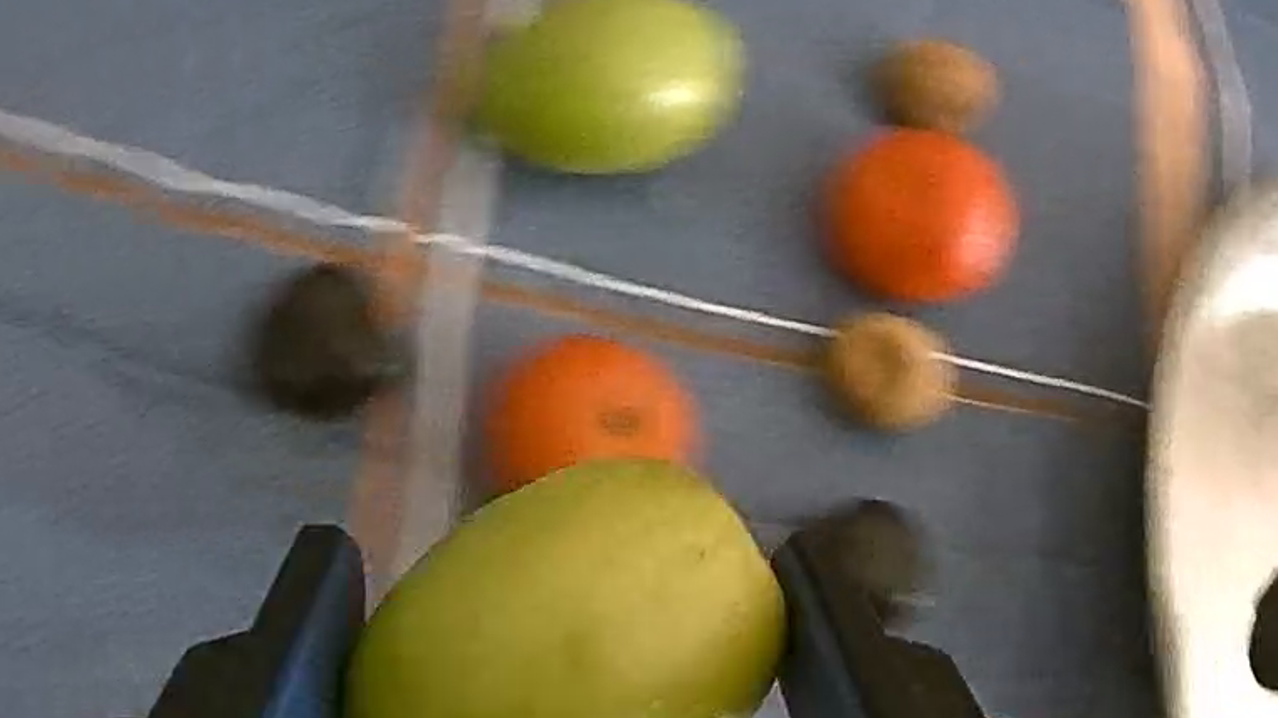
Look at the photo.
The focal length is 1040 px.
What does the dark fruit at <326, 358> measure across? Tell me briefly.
0.025 meters wide.
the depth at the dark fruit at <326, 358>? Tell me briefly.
Maybe 0.175 meters.
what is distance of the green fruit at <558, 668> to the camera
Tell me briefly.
Maybe 0.092 meters.
